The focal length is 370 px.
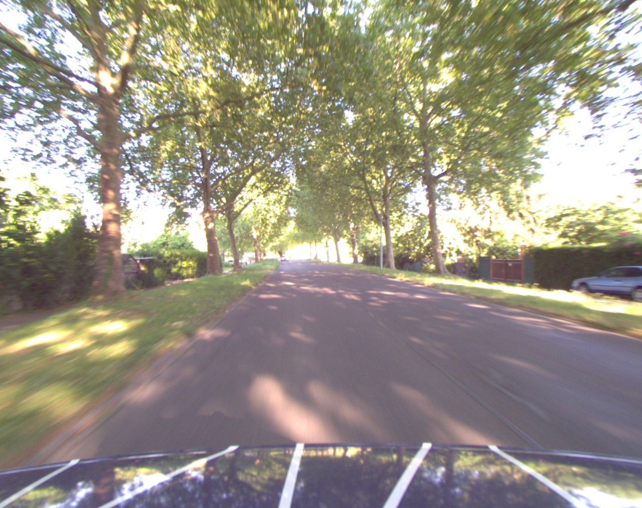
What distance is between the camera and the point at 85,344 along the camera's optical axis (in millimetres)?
6257

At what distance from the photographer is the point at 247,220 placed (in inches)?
2353

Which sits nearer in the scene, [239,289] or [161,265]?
[239,289]

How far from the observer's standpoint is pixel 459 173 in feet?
67.5

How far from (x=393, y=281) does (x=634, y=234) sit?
1071cm

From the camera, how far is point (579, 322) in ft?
26.7

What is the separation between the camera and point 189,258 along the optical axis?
34.9 m

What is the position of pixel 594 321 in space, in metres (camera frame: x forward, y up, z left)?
(8.17, -1.39, -5.67)

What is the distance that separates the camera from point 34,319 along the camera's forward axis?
13.0 m

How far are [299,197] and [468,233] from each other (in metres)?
17.9

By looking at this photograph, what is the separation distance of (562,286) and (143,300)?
68.6 ft

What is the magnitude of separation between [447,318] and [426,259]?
108ft

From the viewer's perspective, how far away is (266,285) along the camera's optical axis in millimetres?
19694

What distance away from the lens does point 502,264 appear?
89.7 ft

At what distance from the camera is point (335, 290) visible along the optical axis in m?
16.8

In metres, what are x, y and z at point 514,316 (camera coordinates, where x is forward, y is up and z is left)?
(9.46, -1.54, -4.71)

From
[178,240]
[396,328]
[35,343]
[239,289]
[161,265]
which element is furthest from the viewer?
[178,240]

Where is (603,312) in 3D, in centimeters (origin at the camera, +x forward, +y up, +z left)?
(972, -145, -697)

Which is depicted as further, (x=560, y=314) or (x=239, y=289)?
(x=239, y=289)

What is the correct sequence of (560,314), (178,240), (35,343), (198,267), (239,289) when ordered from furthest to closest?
(178,240) > (198,267) > (239,289) > (560,314) > (35,343)

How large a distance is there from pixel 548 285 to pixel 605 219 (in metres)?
4.47

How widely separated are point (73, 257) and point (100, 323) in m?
10.4
